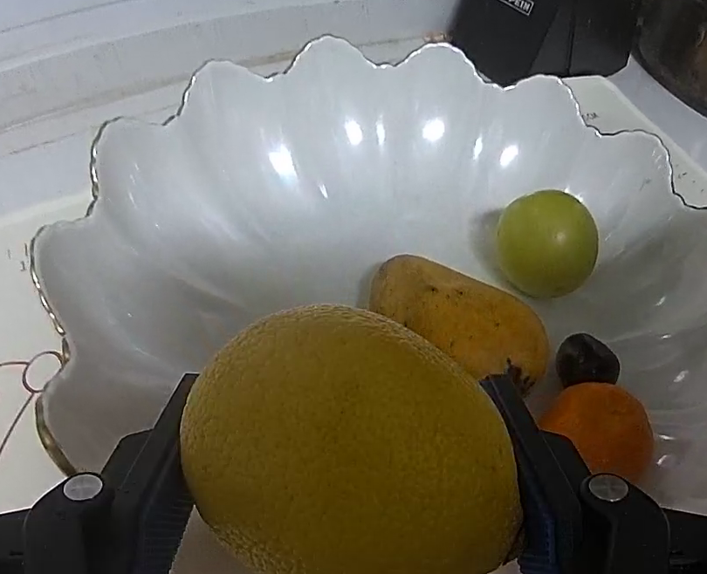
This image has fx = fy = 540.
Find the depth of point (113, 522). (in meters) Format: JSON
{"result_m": 0.070}
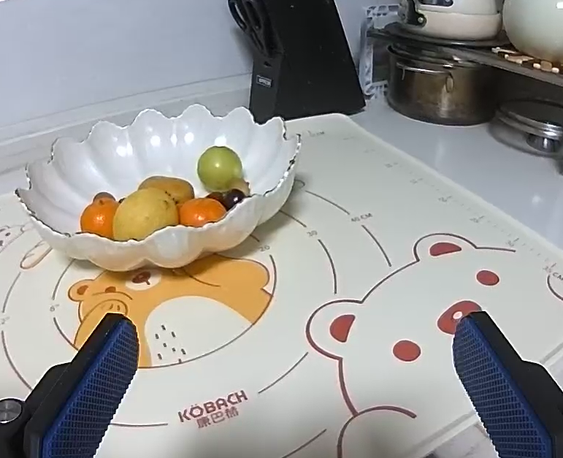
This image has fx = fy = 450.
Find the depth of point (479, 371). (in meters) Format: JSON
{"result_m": 0.097}
